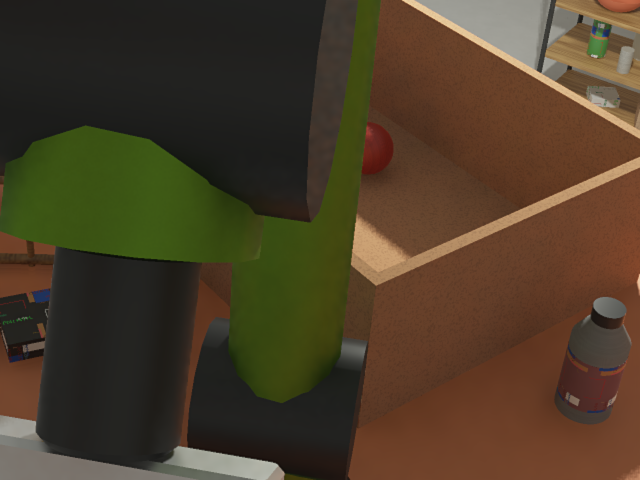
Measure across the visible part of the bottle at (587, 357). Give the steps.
True size ≈ 5.4 cm
Edges: (566, 352), (624, 368)
Size in pixels = √((624 − 566)² + (368 − 352)²) = 60 px
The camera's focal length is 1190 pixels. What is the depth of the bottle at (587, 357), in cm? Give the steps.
Depth = focal length × true size / size in pixels = 1190 × 5.4 / 60 = 107.1 cm
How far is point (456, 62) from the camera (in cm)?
140.8
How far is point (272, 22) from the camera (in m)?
0.323
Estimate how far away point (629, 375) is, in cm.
118.3
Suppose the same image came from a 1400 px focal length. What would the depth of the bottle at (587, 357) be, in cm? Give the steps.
Depth = focal length × true size / size in pixels = 1400 × 5.4 / 60 = 126.0 cm
